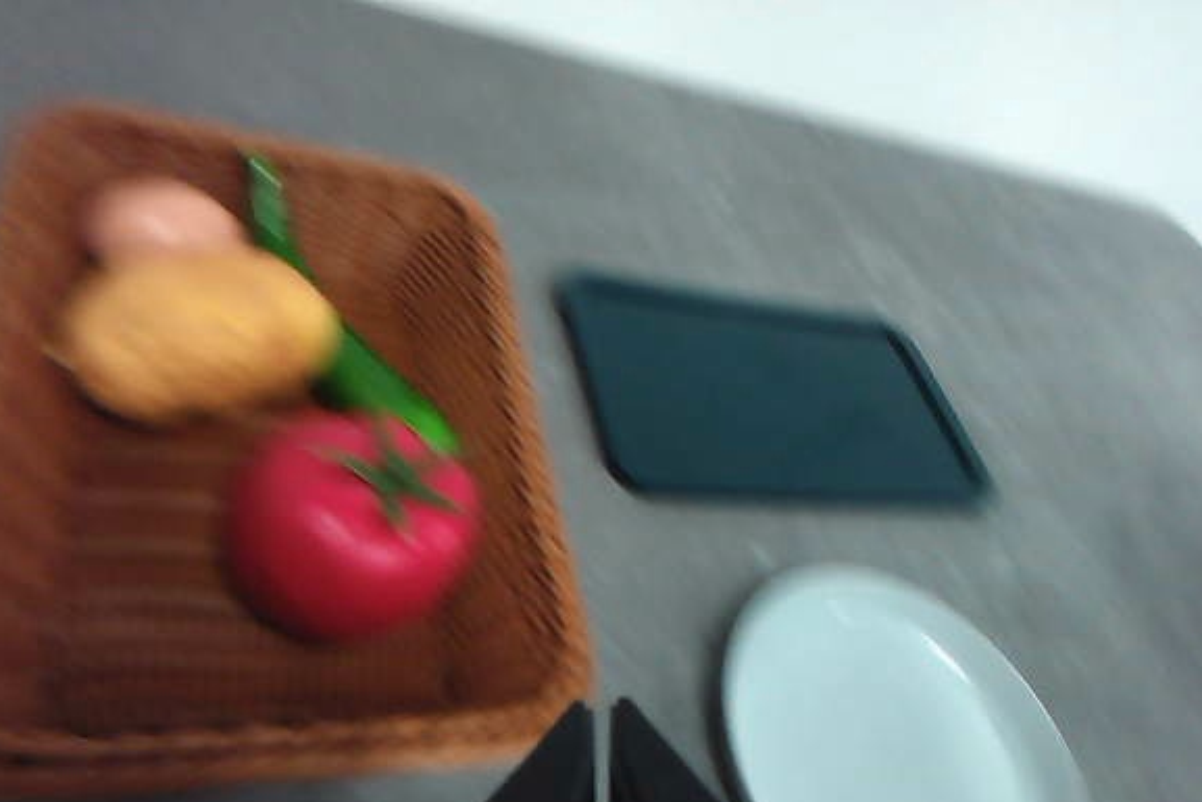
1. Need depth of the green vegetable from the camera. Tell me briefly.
The depth of the green vegetable is 39.3cm.
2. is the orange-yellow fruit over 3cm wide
Yes
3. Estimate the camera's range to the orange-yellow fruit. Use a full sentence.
The image puts the orange-yellow fruit at a depth of 33.8cm.
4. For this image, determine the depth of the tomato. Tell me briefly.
The depth at the tomato is 29.7cm.
